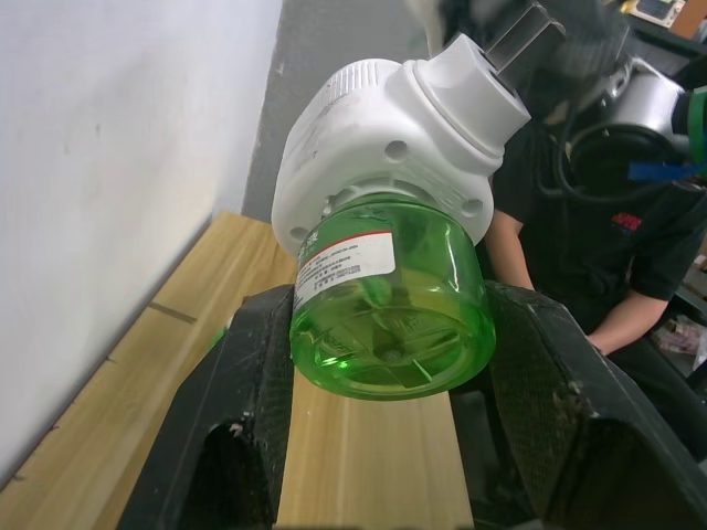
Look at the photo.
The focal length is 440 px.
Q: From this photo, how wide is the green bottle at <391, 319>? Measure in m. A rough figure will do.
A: 0.04 m
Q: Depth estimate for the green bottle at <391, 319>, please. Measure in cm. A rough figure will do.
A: 8 cm
